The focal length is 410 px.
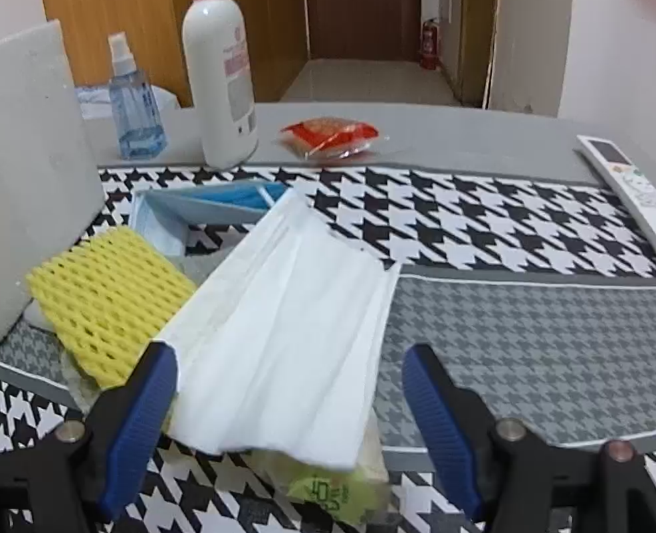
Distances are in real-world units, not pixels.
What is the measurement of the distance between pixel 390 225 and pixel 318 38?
3.692 meters

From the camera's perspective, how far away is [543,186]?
30.8 centimetres

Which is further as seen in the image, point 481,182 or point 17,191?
point 481,182

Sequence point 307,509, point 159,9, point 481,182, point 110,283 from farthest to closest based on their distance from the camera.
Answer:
point 159,9
point 481,182
point 110,283
point 307,509

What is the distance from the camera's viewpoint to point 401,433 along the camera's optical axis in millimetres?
161

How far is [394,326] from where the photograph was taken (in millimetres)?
205

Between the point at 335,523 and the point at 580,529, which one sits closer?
the point at 580,529

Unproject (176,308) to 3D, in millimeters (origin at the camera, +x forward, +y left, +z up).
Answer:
(173, 67, -19)

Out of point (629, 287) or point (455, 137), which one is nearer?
point (629, 287)

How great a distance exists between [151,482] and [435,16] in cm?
384.9

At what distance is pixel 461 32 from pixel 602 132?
2.386 m

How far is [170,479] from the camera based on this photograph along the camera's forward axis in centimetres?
14.4

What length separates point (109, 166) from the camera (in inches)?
14.13

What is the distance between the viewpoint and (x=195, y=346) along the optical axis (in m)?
0.147

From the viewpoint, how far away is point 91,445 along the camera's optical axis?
6.7 centimetres

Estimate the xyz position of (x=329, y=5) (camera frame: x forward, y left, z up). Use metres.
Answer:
(3.121, -0.061, 2.308)

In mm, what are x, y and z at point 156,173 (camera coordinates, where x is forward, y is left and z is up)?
(339, 153, 83)

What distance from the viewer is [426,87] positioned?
280.0 cm

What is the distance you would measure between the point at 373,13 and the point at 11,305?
12.326ft

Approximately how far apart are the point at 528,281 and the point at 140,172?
0.329 m

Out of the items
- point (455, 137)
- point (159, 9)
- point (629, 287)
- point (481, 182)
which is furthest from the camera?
point (159, 9)

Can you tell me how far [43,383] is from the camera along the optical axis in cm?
17.3

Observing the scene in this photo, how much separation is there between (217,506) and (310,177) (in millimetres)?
248
